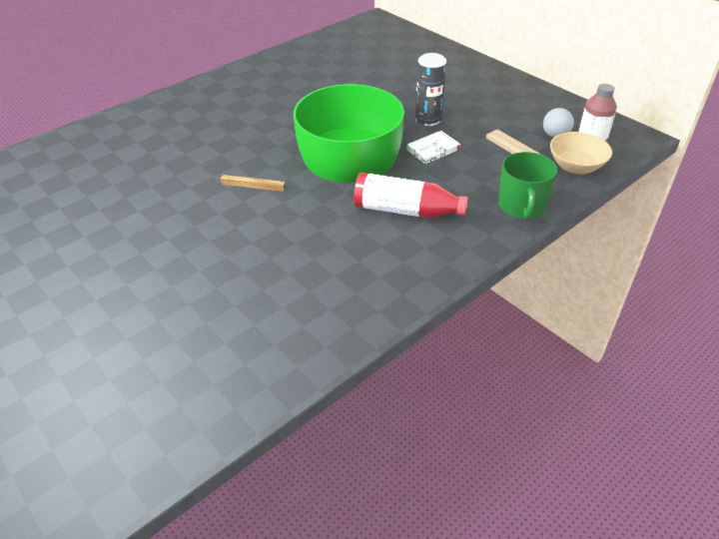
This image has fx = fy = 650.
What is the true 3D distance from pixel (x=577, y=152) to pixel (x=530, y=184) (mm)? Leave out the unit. 249
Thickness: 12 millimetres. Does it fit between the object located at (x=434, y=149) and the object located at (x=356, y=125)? Yes.
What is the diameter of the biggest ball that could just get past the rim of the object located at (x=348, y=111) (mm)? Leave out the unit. 193
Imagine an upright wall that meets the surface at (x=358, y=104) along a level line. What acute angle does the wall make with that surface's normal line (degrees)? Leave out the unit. 86
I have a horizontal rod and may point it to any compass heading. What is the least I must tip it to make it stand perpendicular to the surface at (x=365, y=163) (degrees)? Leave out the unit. 6
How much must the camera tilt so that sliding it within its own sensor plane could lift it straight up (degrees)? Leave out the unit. 44
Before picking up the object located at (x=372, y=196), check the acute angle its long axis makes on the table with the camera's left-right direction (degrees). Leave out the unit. 15
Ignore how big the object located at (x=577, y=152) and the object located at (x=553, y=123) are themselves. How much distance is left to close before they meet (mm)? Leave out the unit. 11
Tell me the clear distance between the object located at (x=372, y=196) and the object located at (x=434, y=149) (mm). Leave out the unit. 114
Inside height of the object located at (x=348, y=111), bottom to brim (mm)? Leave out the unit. 88
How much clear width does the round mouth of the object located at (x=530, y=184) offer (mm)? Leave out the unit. 85
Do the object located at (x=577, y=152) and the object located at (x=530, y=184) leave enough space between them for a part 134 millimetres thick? No.
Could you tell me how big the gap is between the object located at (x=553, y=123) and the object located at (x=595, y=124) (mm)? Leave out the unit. 13
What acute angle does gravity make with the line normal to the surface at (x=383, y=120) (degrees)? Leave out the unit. 81
